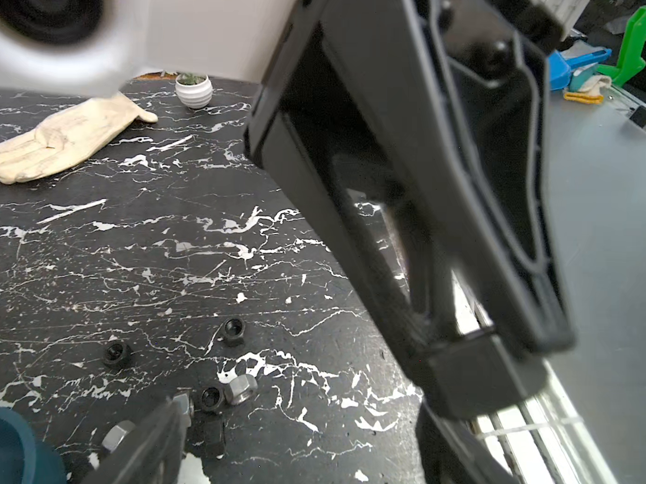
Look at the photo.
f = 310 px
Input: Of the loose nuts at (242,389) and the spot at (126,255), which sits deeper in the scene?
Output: spot at (126,255)
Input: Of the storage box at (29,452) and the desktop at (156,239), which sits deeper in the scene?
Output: desktop
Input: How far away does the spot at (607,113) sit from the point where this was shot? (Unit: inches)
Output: 24.4
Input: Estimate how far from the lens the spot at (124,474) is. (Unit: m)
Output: 0.062
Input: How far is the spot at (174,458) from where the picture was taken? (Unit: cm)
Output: 8.3
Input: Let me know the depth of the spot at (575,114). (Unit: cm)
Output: 60.6
